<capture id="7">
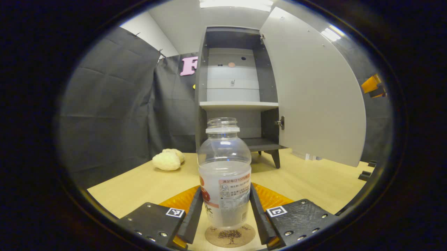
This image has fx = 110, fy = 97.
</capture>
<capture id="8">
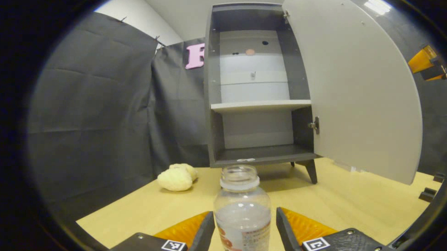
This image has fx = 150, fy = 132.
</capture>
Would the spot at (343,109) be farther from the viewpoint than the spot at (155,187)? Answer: Nope.
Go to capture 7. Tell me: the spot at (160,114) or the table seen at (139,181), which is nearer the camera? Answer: The table seen at (139,181).
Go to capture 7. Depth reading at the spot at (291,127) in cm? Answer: 37.1 centimetres.
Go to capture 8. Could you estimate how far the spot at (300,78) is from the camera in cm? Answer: 53.3 centimetres.
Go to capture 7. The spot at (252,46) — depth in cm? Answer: 67.6 centimetres.
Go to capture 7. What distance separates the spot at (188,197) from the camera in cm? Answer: 10.5 centimetres.
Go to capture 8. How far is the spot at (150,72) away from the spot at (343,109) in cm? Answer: 158.3 centimetres.
